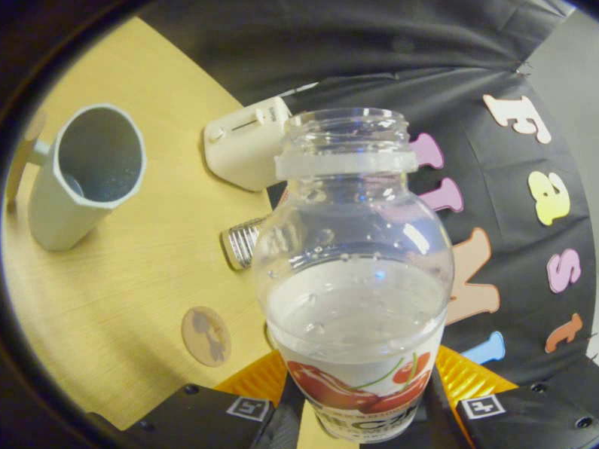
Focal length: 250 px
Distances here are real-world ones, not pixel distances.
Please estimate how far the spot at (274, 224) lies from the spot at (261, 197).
approximately 64.4 cm

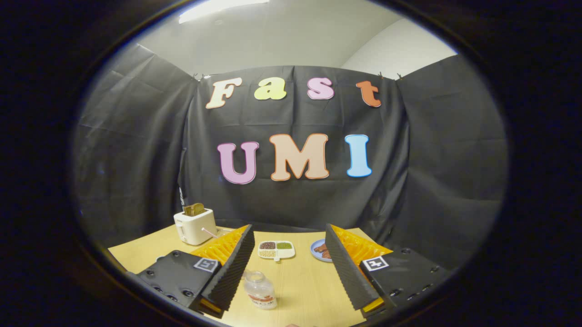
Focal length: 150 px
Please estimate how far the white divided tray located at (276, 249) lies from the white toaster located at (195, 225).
approximately 38.2 cm

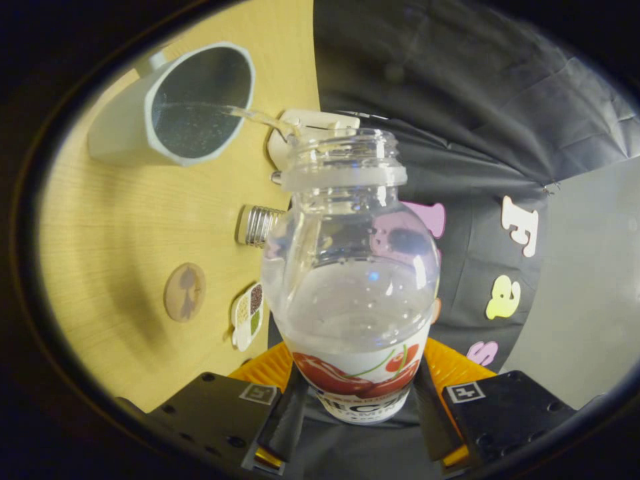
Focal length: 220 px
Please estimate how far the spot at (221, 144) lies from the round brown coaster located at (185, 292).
approximately 23.0 cm

